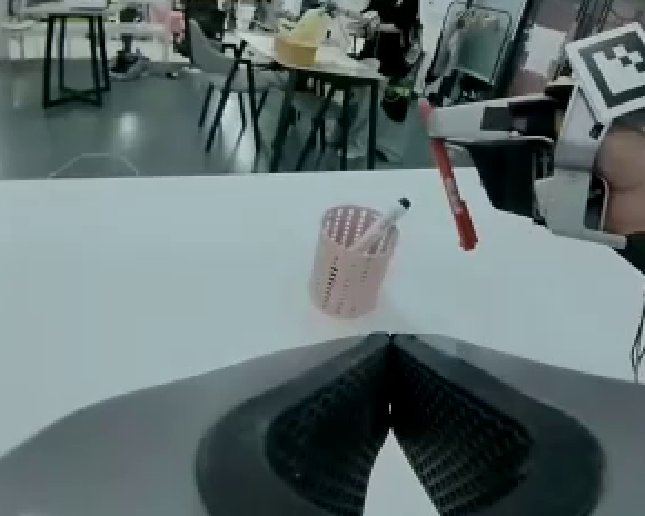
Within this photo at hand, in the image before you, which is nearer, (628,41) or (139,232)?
(628,41)

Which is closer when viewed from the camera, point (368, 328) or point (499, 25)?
point (368, 328)

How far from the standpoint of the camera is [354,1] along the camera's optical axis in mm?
4156

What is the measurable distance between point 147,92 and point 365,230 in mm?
3257

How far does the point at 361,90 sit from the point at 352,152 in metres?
0.81

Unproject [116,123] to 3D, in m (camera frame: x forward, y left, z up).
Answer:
(2.211, 1.545, 0.893)

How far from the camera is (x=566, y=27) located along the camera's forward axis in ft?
8.00

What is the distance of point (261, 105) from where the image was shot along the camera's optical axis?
2.57 m

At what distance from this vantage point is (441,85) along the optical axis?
4.03 m

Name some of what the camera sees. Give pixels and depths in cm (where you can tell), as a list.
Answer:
- holder (348, 259): 34.0 cm
- marker (452, 192)

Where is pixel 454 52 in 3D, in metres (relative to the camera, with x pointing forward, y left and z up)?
(3.603, -1.698, 2.672)

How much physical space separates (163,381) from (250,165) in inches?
77.49

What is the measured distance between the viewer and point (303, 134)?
2646mm

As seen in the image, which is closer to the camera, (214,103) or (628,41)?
(628,41)

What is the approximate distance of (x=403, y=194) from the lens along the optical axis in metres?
0.64

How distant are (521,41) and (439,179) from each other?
3.81 m

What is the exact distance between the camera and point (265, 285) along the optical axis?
1.369 feet

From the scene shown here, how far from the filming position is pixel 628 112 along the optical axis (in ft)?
0.48
